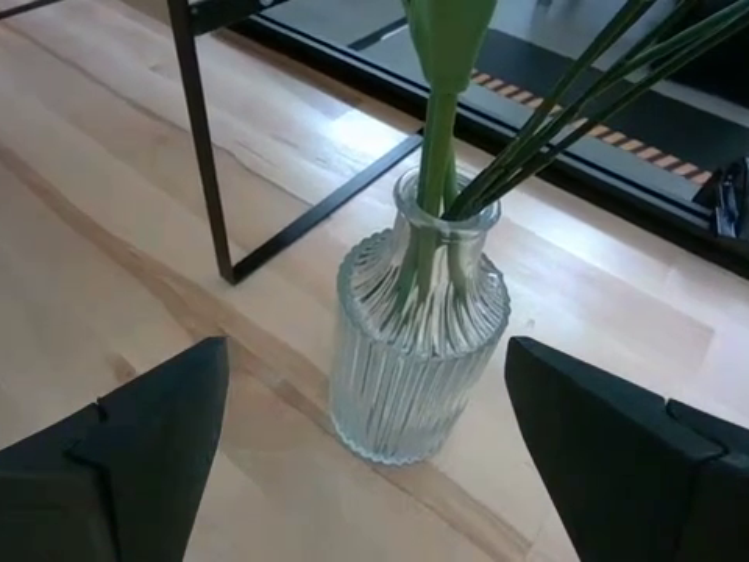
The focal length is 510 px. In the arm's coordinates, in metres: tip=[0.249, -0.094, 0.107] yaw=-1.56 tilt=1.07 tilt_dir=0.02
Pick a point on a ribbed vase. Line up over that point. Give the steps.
Ribbed vase: pixel (418, 344)
Going straight down, the gripper lands at: (361, 523)
Error right in the image: about 0.016 m
Error up in the image: about 0.031 m
Image right, in the arm's axes = (cos(yaw), sin(yaw)) = (cos(-1.56), sin(-1.56)) = (0.011, -1.000)
Image up, in the arm's axes = (-sin(yaw), cos(yaw)) = (1.000, 0.011)
Move = error right * image right + error up * image up = 0.016 * (0.011, -1.000) + 0.031 * (1.000, 0.011) = (0.031, -0.016) m
Goal = tip + move = (0.249, -0.094) + (0.031, -0.016) = (0.280, -0.110) m
Length of the move = sqrt(0.031^2 + (-0.016)^2) = 0.035 m
Lined up already (within 0.02 m)? 0.035 >= 0.02, so no
